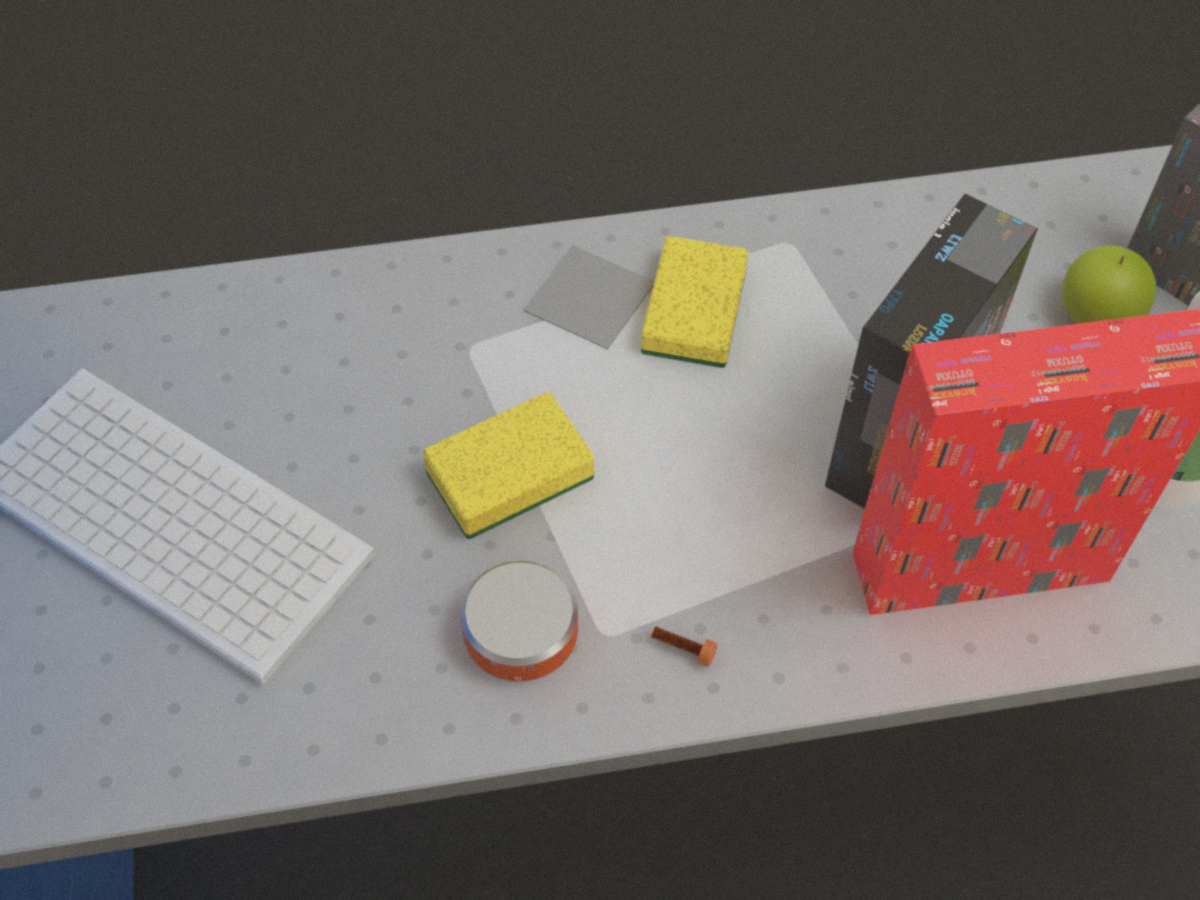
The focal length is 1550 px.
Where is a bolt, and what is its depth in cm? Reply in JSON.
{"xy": [688, 645], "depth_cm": 112.9}
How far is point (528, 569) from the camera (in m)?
1.137
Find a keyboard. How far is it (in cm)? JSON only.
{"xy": [176, 524], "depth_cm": 117.7}
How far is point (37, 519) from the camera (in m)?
1.182
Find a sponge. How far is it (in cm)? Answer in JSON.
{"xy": [694, 302], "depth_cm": 128.3}
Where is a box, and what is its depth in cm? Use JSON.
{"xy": [926, 309], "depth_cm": 105.5}
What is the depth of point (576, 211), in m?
2.183
